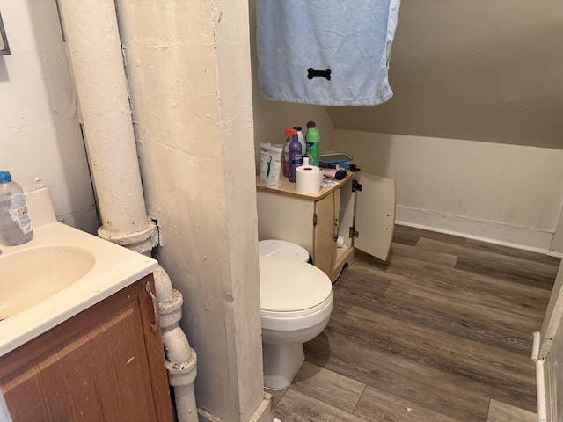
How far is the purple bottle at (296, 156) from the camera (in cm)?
194.3
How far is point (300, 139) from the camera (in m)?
1.993
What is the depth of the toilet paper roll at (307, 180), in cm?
184.8
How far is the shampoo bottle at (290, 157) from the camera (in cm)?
201.4
